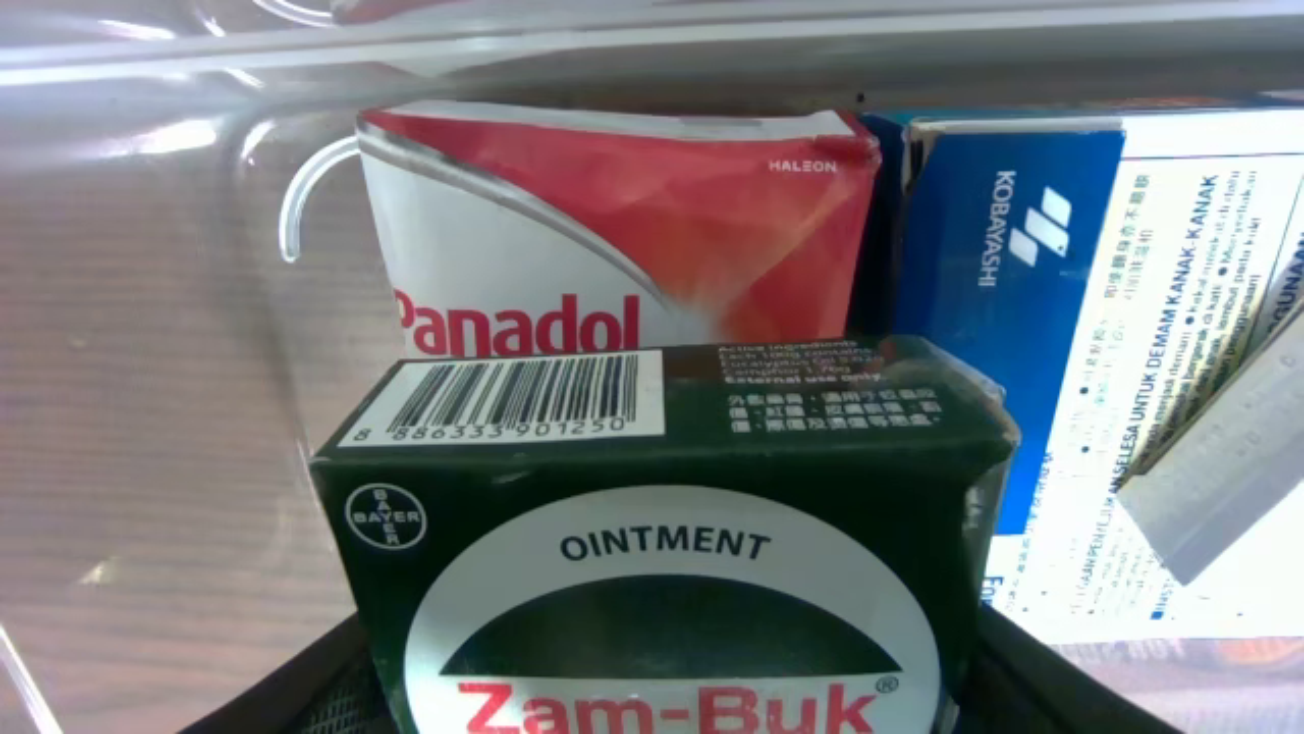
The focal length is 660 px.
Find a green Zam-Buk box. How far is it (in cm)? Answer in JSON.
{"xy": [663, 533], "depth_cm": 5.9}
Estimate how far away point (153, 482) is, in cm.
15.3
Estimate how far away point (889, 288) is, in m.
0.10
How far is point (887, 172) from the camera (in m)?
0.10
